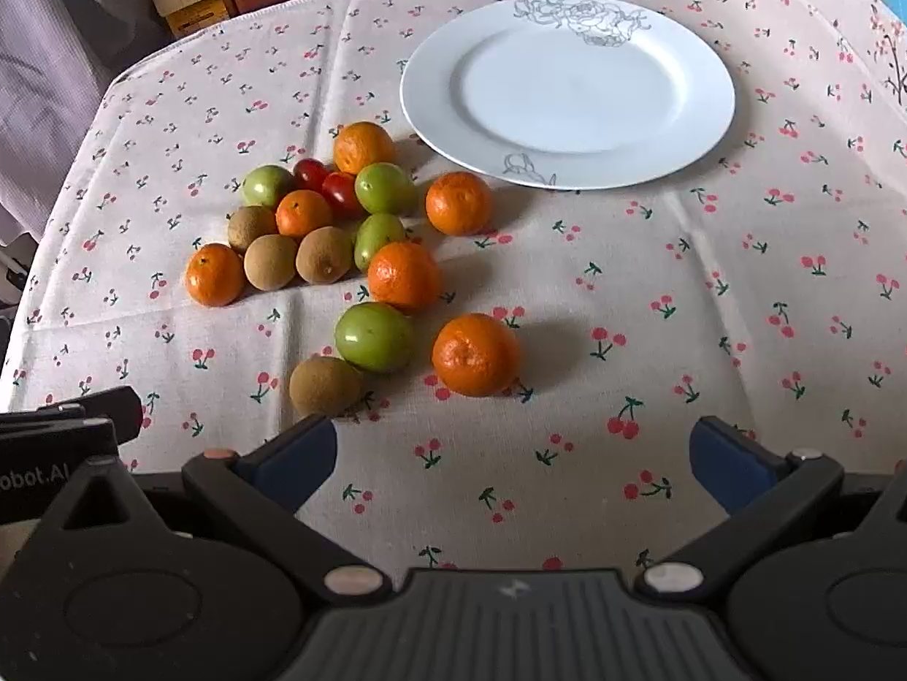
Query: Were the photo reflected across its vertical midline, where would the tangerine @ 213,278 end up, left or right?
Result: right
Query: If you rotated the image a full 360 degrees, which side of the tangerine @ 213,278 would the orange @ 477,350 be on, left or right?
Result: right
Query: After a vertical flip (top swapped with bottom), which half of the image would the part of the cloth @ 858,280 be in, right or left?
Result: right
